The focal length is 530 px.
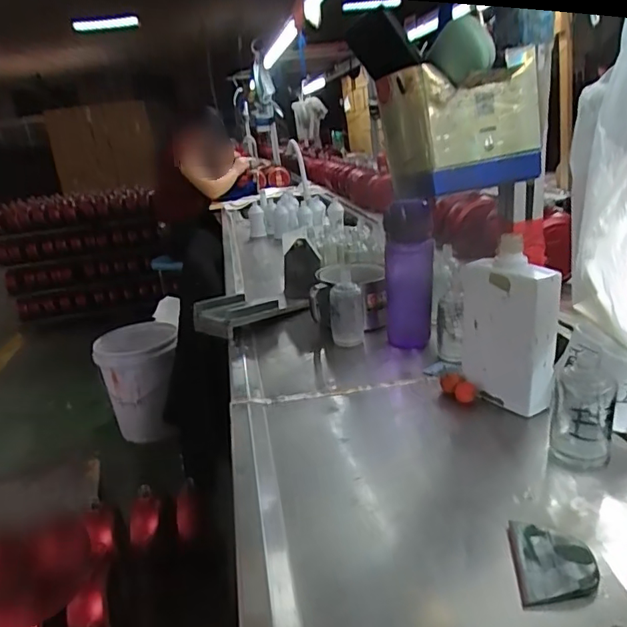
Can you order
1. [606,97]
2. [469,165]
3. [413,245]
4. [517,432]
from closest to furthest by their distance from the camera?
[606,97]
[469,165]
[517,432]
[413,245]

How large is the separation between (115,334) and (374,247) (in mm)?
1222

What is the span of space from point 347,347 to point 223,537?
0.441 metres

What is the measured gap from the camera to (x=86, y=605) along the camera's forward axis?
770 millimetres

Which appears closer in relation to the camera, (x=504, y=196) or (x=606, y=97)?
(x=606, y=97)

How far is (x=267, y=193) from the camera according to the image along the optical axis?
2909 millimetres

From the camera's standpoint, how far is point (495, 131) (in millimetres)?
589

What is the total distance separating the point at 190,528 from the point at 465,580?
1.701 ft

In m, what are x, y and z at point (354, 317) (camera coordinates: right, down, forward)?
(0.067, 0.006, 0.863)

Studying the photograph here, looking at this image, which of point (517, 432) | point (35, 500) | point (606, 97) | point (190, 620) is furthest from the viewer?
point (35, 500)

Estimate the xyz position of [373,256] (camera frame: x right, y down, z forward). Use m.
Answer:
(0.130, -0.123, 1.133)

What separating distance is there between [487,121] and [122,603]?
1.001m

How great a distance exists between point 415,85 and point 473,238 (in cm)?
76.0

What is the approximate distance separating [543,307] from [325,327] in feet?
1.555

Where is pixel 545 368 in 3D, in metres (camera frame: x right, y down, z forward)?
(0.275, 0.065, 0.624)

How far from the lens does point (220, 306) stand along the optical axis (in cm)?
98.0

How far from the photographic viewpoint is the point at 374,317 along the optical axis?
37.19 inches

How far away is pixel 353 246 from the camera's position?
112.1 centimetres

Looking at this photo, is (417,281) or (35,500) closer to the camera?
(417,281)

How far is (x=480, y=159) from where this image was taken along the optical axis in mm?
591

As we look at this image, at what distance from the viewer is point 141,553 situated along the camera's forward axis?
0.971 metres

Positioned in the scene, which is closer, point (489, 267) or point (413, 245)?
point (489, 267)

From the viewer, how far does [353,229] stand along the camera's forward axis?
1.259 m
